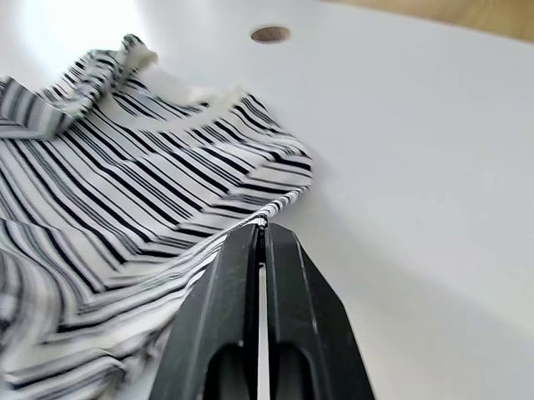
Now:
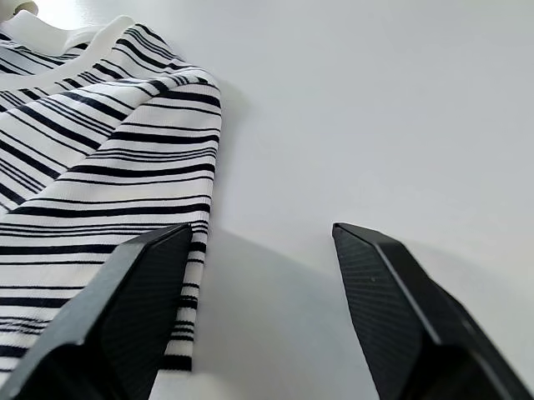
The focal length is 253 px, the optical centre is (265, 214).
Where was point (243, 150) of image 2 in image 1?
[325, 203]
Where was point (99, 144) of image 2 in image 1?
[228, 189]
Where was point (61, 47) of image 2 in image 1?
[185, 100]
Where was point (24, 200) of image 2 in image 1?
[178, 222]
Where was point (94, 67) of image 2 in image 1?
[215, 123]
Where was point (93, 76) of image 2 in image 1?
[213, 130]
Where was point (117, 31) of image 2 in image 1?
[234, 99]
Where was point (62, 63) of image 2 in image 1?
[188, 115]
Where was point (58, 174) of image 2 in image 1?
[200, 207]
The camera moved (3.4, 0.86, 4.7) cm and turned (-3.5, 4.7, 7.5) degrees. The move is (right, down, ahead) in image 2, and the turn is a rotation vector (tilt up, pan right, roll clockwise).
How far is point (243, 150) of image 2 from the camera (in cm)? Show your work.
In image 1: (325, 203)
Lens distortion: small
Without the rotation = (325, 203) rotated by (3.5, -4.7, -7.5) degrees = (301, 181)
Parallax in x = 301 - 243 = 58 px
Pixels from centre = 301 - 265 = 36 px
Depth = (focal length * move right - pixels from centre * move ahead) / parallax = (253 * 3.4 - 36 * 4.7) / 58 = (860.2 - 169.2) / 58 = 691 / 58 = 11.9 cm
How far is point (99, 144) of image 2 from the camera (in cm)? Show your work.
In image 1: (228, 189)
Lens distortion: small
Without the rotation = (228, 189) rotated by (3.5, -4.7, -7.5) degrees = (202, 179)
Parallax in x = 202 - 99 = 103 px
Pixels from centre = 202 - 265 = -63 px
Depth = (focal length * move right - pixels from centre * move ahead) / parallax = (253 * 3.4 - (-63) * 4.7) / 103 = (860.2 - (-296.1)) / 103 = 1156.3 / 103 = 11.2 cm
